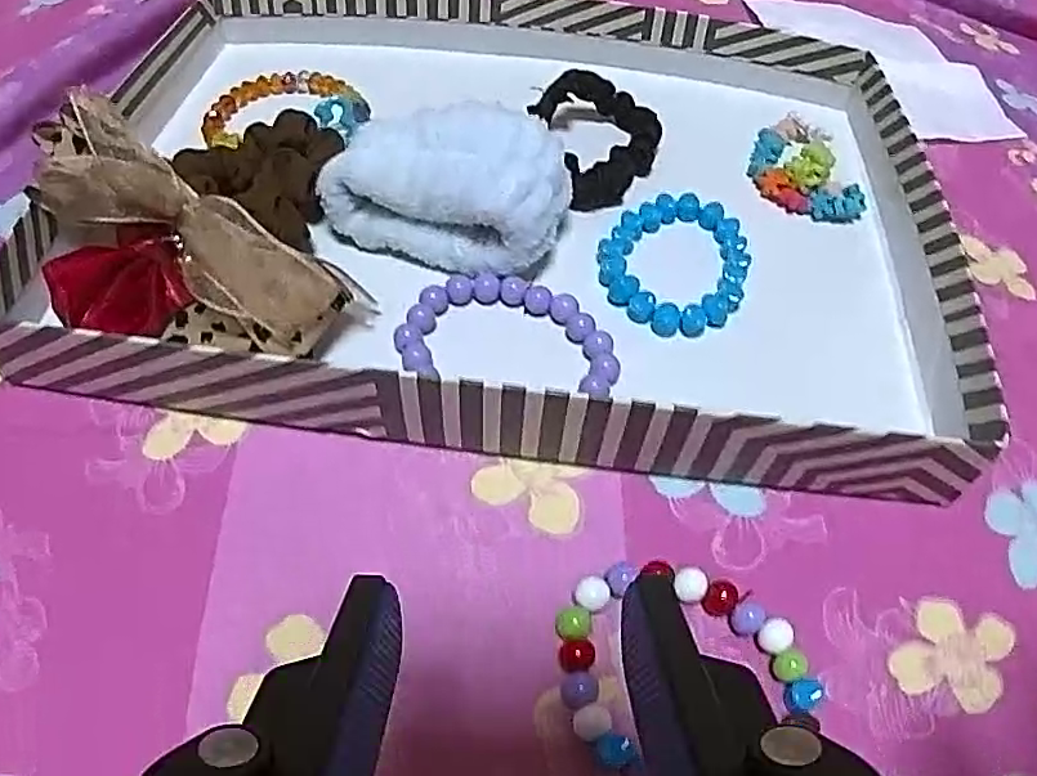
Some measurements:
**Trimming one side off the image so that the burlap bow at column 102, row 178 is cut out, which side goes, the left or right?
Options: right | left**
left

**Explaining to a person looking back at the camera: is the burlap bow at column 102, row 178 on their right or left relative to the brown fuzzy scrunchie at column 281, row 155?
Options: left | right**
right

**Between the brown fuzzy scrunchie at column 281, row 155 and the pale fluffy scrunchie at column 466, row 189, which has the smaller pixel column number, counting from the image's left edge: the brown fuzzy scrunchie at column 281, row 155 or the pale fluffy scrunchie at column 466, row 189?
Options: the brown fuzzy scrunchie | the pale fluffy scrunchie**
the brown fuzzy scrunchie

